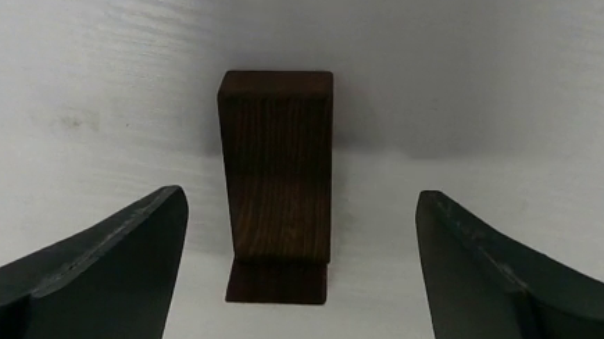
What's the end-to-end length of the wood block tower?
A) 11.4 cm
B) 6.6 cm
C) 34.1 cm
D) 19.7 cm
B
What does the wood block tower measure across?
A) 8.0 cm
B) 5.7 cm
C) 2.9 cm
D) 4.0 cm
C
